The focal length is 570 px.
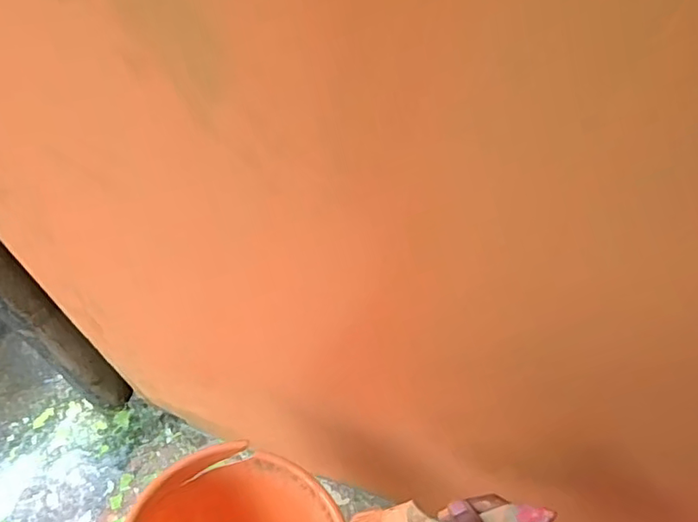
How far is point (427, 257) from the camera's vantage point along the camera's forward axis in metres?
0.636

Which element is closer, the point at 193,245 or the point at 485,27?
the point at 485,27

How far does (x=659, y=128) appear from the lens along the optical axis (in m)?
0.428

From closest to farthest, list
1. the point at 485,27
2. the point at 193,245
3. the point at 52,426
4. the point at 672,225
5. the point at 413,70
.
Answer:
the point at 672,225, the point at 485,27, the point at 413,70, the point at 193,245, the point at 52,426

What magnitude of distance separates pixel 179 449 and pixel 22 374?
0.587 meters

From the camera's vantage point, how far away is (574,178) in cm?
51.0

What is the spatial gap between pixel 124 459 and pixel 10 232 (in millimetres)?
632

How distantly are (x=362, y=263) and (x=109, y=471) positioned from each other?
75.4cm

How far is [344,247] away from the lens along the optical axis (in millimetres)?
668

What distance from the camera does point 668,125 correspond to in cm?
41.9

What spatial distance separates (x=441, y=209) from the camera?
2.028 feet

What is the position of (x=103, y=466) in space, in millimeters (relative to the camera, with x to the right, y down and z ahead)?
(-482, 406, 1098)

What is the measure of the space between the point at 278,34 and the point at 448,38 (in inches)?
6.63

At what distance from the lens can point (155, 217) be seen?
2.158 ft

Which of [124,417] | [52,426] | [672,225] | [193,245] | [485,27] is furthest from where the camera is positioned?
[52,426]

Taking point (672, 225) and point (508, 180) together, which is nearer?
point (672, 225)

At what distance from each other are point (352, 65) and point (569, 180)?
0.248m

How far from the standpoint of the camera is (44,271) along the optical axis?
2.277 ft

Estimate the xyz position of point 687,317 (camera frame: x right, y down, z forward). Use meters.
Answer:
(0.273, 0.046, 0.452)

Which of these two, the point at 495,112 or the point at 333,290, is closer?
the point at 495,112

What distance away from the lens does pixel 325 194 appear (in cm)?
65.2

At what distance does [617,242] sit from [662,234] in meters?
0.046

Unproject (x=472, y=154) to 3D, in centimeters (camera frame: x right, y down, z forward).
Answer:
(12.5, -10.5, 57.9)
